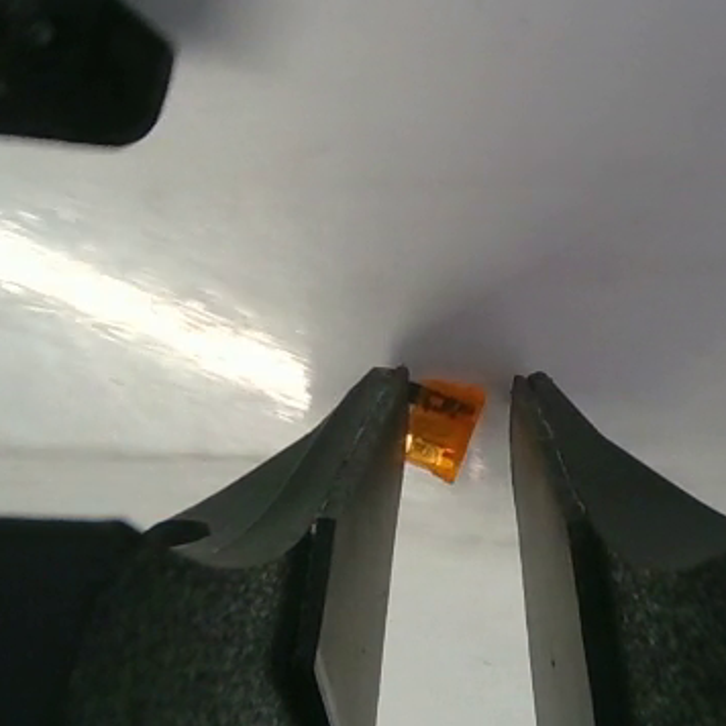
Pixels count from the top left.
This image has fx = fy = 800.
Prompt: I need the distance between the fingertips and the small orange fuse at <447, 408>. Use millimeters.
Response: 4

